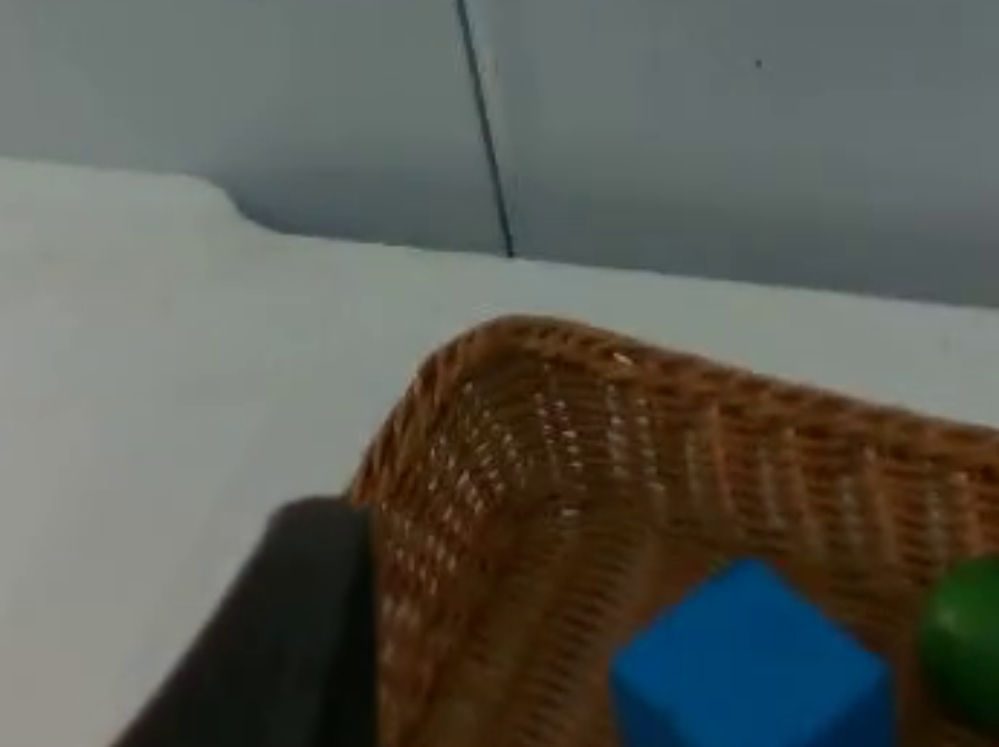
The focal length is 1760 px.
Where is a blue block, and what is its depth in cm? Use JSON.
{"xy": [745, 690], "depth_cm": 43.6}
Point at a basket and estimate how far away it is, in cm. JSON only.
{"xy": [563, 473], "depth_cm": 56.4}
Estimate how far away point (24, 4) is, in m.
0.738
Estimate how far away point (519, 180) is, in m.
0.706
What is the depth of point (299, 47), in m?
0.702
